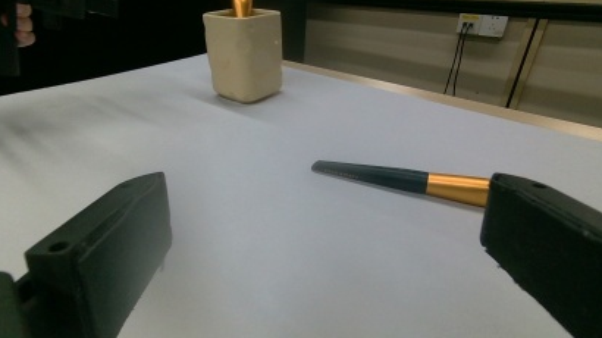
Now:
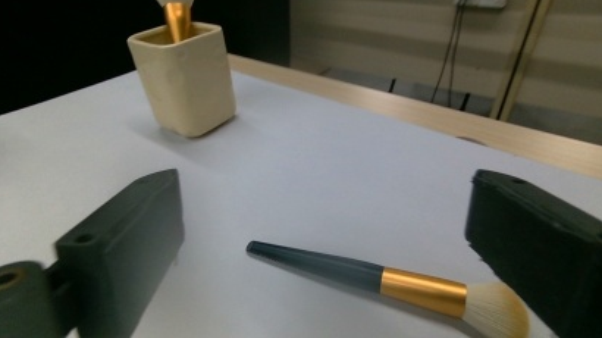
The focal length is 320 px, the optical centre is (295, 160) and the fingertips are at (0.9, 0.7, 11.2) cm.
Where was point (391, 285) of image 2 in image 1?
[436, 184]
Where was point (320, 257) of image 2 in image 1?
[374, 168]
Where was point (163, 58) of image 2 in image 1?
[236, 27]
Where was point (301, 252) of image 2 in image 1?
[359, 165]
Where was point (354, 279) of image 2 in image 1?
[404, 181]
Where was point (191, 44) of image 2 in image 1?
[258, 20]
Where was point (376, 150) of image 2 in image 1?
[405, 115]
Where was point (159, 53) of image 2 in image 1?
[233, 23]
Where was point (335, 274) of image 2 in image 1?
[387, 179]
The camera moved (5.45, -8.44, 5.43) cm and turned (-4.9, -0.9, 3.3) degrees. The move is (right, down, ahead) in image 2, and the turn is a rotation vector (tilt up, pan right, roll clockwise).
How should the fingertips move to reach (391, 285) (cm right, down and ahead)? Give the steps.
Match in image 1: (436, 184)
Lens distortion: small
Without the rotation = (436, 184) rotated by (4.9, 0.9, -3.3) degrees = (442, 148)
Disparity in y = 148 - 285 = -137 px
Pixels from centre = 148 - 160 = -12 px
Depth = (focal length * move down - pixels from centre * move ahead) / disparity = (320 * (-8.44) - (-12) * 5.43) / (-137) = (-2700.8 - (-65.16)) / (-137) = -2635.64 / (-137) = 19.2 cm
Right of the camera = (x - centre x) * depth / focal length = (391 - 295) * 19.2 / 320 = 5.8 cm
Down from the camera = (y - centre y) * depth / focal length = (285 - 160) * 19.2 / 320 = 7.5 cm
Offset = (right, down, depth) - fingertips = (5.8, 7.5, 19.2) - (0.9, 0.7, 11.2) = (4.9, 6.8, 8.0) cm
Would the fingertips close on that exact spot? no
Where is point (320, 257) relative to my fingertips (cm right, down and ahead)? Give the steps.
Match in image 1: (374, 168)
Lens distortion: small
Without the rotation = (374, 168) rotated by (4.9, 0.9, -3.3) degrees = (379, 136)
Disparity in y = 136 - 257 = -121 px
Pixels from centre = 136 - 160 = -24 px
Depth = (focal length * move down - pixels from centre * move ahead) / disparity = (320 * (-8.44) - (-24) * 5.43) / (-121) = (-2700.8 - (-130.32)) / (-121) = -2570.48 / (-121) = 21.2 cm
Right of the camera = (x - centre x) * depth / focal length = (320 - 295) * 21.2 / 320 = 1.7 cm
Down from the camera = (y - centre y) * depth / focal length = (257 - 160) * 21.2 / 320 = 6.4 cm
Offset = (right, down, depth) - fingertips = (1.7, 6.4, 21.2) - (0.9, 0.7, 11.2) = (0.8, 5.7, 10.0) cm
Would the fingertips close on that exact spot? no
